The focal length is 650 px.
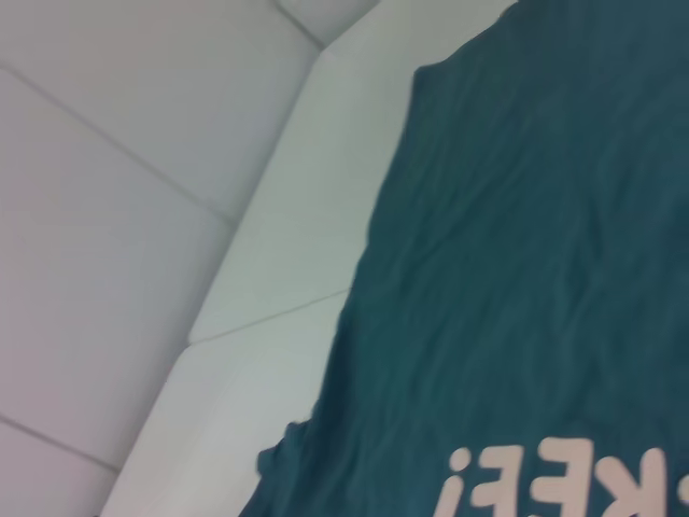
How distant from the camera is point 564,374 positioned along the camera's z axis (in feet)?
1.184

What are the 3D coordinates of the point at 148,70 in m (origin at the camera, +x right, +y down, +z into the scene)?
(-0.298, -0.282, 0.969)

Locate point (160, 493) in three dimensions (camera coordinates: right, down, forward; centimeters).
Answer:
(-19.8, 24.2, 68.8)

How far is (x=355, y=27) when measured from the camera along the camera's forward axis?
1.084 metres

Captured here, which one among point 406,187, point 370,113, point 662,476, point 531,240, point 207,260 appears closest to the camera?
point 662,476

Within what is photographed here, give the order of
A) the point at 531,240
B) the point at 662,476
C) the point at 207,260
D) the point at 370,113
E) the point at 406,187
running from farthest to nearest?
the point at 207,260, the point at 370,113, the point at 406,187, the point at 531,240, the point at 662,476

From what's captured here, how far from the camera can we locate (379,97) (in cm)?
82.5

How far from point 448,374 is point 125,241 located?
2.027 ft

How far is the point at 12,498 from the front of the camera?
781mm

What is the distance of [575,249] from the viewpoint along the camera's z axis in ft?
1.337

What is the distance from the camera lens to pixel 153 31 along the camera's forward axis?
0.980 metres

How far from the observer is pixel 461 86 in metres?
0.645

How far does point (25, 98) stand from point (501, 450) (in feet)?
2.555

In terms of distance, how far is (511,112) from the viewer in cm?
55.2

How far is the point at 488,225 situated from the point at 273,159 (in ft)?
2.021

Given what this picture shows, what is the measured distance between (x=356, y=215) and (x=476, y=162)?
0.168m

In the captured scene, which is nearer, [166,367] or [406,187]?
[406,187]

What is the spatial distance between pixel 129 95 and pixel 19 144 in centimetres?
17.1

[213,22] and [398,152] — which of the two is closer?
[398,152]

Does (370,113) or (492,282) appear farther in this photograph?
(370,113)

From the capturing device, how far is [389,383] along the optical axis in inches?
18.78

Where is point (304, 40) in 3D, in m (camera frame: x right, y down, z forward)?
(-0.081, -0.386, 1.140)

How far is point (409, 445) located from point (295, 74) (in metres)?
0.838
